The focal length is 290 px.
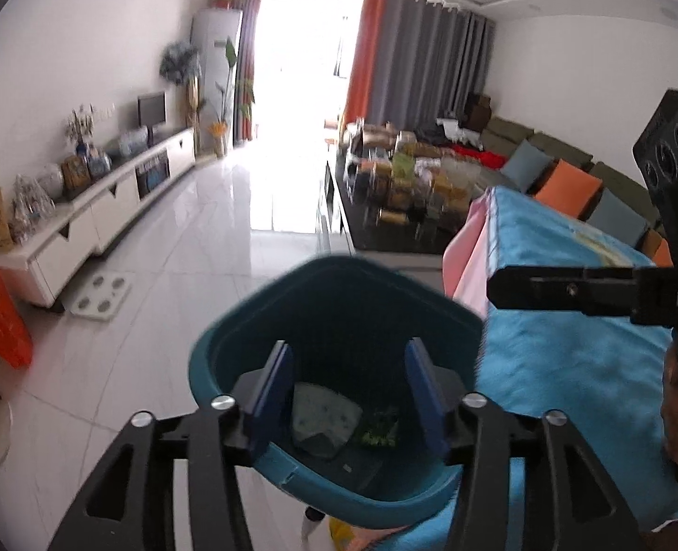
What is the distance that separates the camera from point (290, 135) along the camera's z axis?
136.97 inches

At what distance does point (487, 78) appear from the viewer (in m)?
2.80

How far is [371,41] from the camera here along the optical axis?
8.416 feet

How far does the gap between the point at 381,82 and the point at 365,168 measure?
260.5 cm

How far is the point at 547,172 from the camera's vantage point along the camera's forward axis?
1692mm

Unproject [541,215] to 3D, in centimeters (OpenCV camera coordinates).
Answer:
(30.0, -8.9, 34.6)

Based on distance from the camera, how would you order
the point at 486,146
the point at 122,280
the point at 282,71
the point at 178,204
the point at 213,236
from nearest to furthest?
the point at 122,280 < the point at 213,236 < the point at 178,204 < the point at 486,146 < the point at 282,71

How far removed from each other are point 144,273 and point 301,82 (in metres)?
3.11

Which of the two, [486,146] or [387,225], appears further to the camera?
[486,146]

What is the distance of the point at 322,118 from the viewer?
3406mm

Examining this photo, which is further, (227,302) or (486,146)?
(486,146)

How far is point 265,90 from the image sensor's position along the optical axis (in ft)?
10.04

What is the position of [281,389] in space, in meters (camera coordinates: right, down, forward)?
(-0.022, 0.043, 0.101)

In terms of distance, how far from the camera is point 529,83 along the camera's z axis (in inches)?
82.67

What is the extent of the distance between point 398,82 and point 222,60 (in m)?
2.10

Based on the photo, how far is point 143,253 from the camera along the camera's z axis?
130.1 centimetres

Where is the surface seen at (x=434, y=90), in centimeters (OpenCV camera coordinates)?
(119.8, -236.1, 300.2)

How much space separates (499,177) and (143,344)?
2.47 metres

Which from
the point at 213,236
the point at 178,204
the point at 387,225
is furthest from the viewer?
the point at 178,204

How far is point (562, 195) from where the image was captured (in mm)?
1490

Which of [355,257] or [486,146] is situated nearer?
[355,257]

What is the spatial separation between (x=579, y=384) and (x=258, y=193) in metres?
2.21
